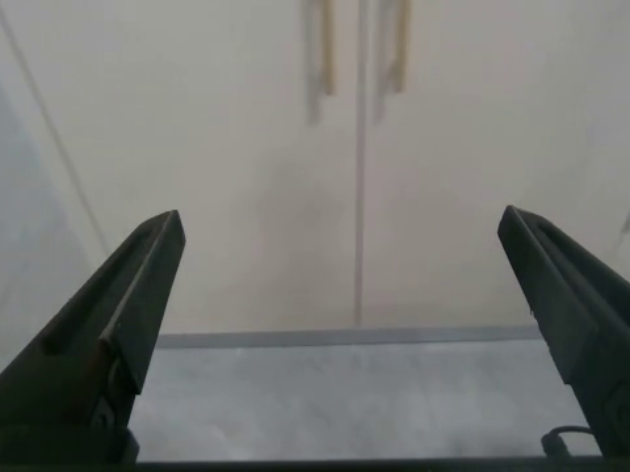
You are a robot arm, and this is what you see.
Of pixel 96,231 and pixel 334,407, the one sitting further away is pixel 334,407.
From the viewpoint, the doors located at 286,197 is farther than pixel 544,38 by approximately 12.9 centimeters.
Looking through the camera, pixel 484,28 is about 46.8 centimeters away.
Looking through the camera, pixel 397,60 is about 47.2 centimeters away.
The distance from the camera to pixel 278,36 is 47.4 centimeters.
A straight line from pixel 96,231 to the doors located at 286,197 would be 29.0 centimeters long.
